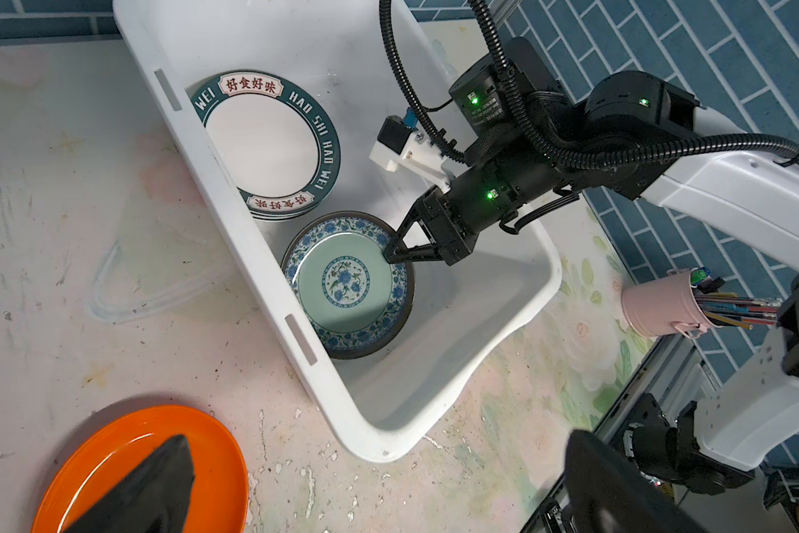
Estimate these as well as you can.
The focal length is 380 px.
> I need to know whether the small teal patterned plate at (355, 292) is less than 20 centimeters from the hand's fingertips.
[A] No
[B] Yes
[A]
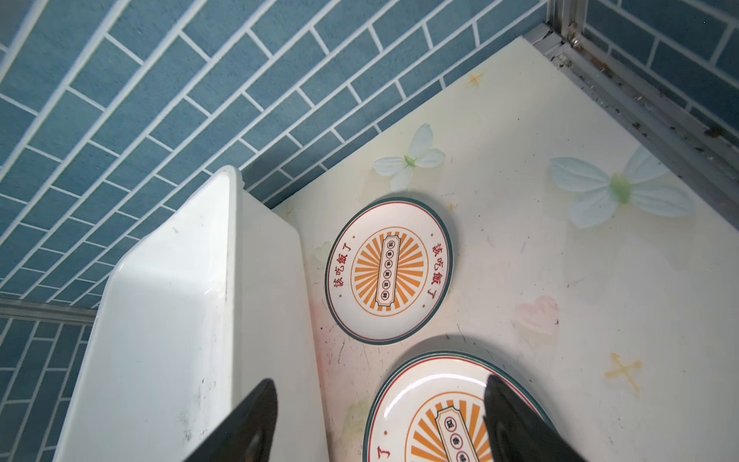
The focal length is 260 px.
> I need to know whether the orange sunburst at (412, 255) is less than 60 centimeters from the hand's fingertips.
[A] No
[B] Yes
[B]
